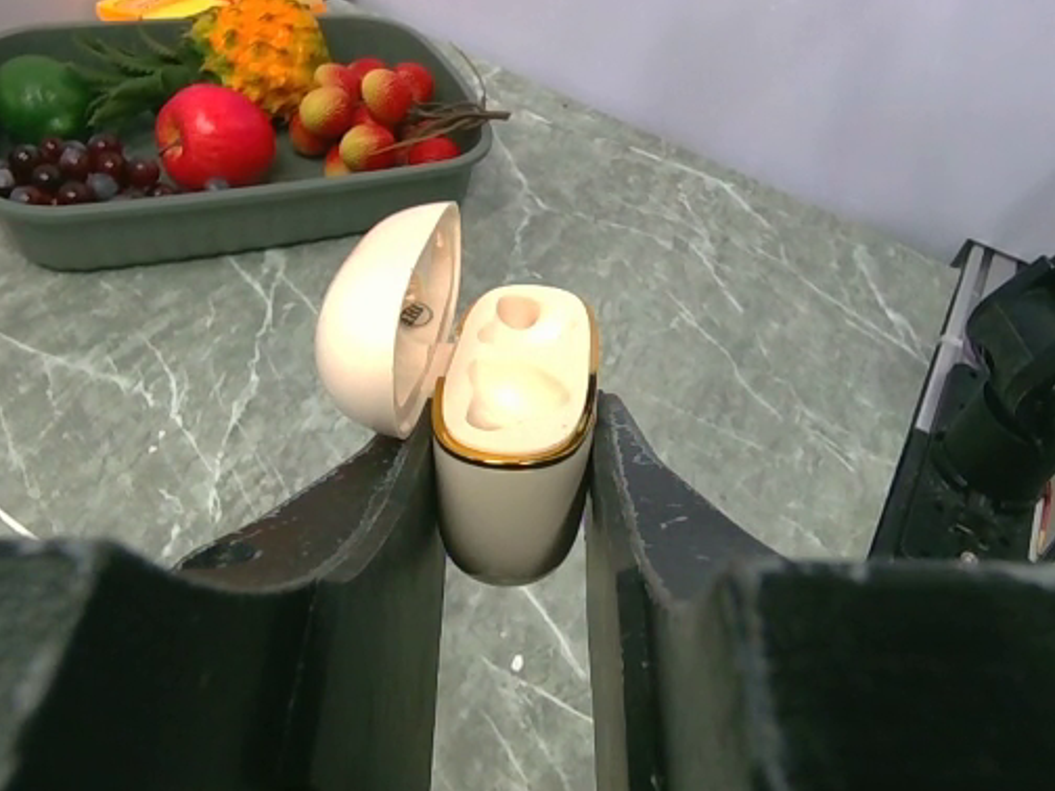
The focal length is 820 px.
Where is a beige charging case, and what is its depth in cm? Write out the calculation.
Position in the image: (511, 383)
Opposite edges: (370, 232), (578, 510)
Size in pixels = sqrt((578 - 370)^2 + (510 - 232)^2) = 347 px
Real size: about 5.0 cm
Depth = focal length * real size / size in pixels = 820 * 5.0 / 347 = 11.8 cm
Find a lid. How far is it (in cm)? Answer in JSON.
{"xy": [386, 314], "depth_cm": 10.4}
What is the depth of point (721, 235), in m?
0.69
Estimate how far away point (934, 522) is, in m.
0.48
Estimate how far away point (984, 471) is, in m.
0.49
